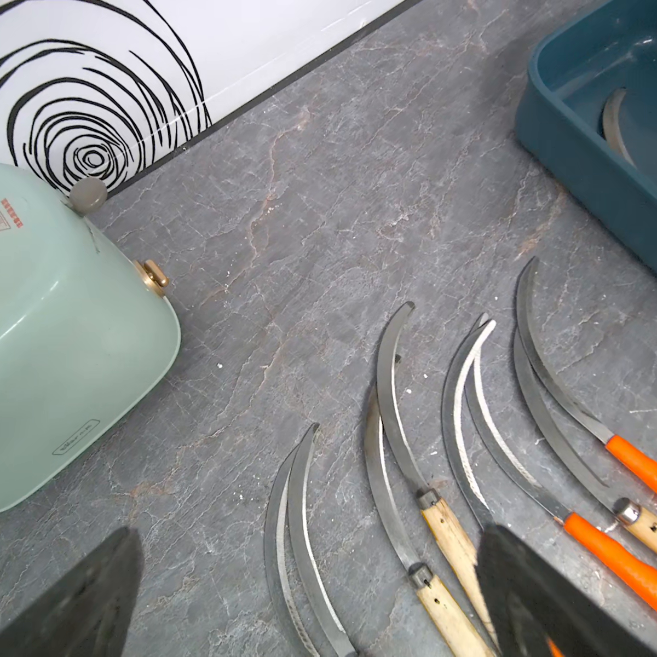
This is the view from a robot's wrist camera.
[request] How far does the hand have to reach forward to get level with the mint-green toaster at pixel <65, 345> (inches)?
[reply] 5.5 inches
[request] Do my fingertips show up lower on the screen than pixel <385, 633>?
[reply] no
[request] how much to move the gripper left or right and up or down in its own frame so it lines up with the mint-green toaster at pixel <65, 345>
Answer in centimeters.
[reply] 15.2 centimeters to the left and 2.4 centimeters down
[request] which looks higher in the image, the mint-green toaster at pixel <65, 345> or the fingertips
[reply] the mint-green toaster at pixel <65, 345>
